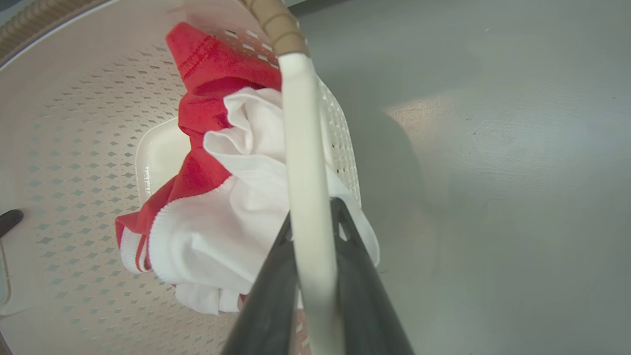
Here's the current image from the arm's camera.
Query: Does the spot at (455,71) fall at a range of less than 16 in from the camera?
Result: Yes
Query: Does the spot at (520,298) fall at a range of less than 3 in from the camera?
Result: No
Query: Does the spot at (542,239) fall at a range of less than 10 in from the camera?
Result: Yes
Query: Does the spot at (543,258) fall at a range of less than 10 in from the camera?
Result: Yes
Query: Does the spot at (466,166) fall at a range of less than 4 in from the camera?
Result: No
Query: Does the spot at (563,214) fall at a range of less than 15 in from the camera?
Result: Yes
